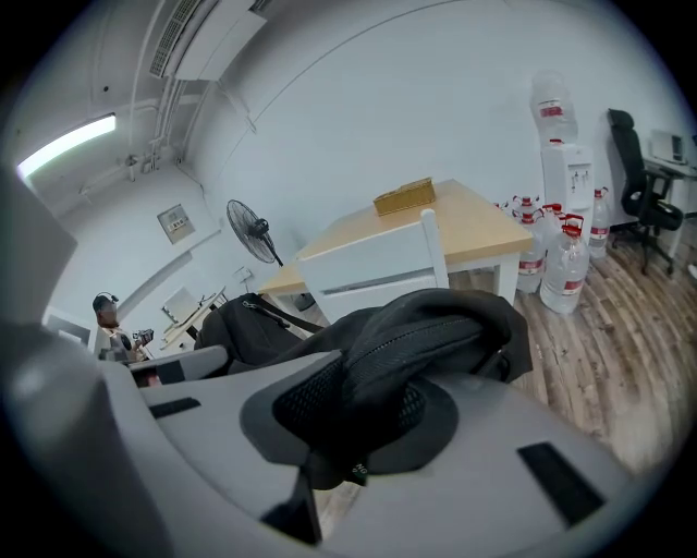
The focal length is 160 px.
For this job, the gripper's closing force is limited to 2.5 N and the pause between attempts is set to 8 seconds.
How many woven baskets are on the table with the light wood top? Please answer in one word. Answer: One
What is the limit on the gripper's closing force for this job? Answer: 2.5 N
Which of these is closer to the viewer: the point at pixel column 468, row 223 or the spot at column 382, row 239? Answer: spot at column 382, row 239
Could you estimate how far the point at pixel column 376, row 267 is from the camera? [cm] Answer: 38.7
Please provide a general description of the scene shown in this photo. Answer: The photo shows a wide-angle view of an indoor room with white walls and a wood-patterned floor, seen from behind a grey gripper. A black bag lies in front of a white chair and a table with a light wood top, while a fan and a person are visible towards the left. Various other furnishings stand along the right side of the room.
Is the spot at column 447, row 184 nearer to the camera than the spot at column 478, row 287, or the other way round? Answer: spot at column 447, row 184
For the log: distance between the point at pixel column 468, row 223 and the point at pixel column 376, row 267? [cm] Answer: 30.2
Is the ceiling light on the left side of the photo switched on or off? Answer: Switched on
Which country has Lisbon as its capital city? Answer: Lisbon is the capital city of Portugal.
